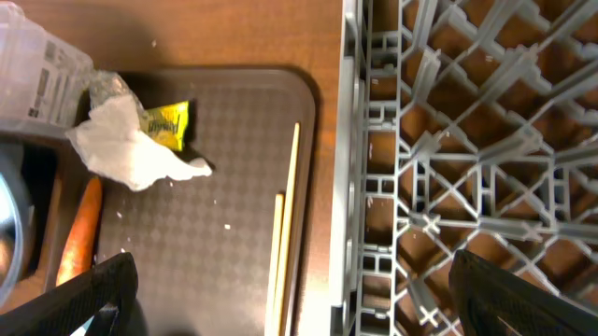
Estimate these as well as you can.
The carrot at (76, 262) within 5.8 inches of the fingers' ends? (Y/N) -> N.
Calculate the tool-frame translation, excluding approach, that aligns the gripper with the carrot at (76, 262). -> Left: 9.6 inches; down: 6.5 inches.
